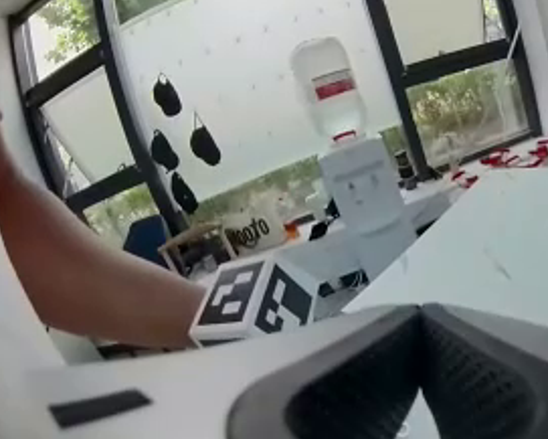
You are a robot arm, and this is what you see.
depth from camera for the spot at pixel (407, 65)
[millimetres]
About 1591 millimetres
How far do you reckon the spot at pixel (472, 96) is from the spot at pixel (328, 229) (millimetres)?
About 1320 millimetres
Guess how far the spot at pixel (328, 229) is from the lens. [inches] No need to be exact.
About 71 inches
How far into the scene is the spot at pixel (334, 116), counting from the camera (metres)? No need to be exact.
About 1.31 metres
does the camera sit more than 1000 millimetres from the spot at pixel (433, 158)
Yep
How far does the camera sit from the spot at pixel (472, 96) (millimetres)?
About 1613 millimetres
